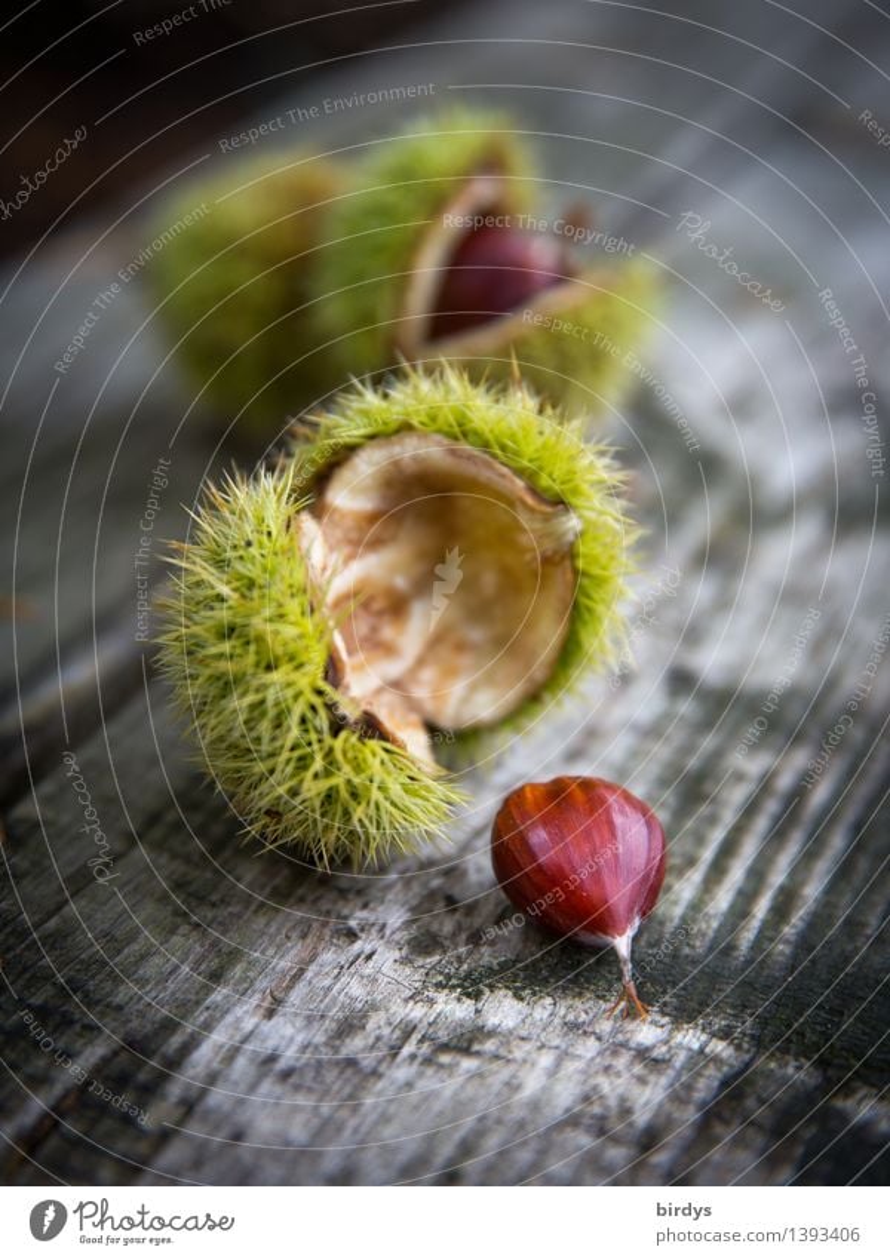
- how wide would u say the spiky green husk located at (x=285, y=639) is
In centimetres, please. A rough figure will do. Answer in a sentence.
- It's about 7 centimetres across.
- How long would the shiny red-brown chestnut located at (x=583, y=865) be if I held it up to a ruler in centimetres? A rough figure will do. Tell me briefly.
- Approximately 3 centimetres.
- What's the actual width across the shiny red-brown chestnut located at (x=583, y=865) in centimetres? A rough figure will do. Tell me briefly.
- About 2 centimetres.
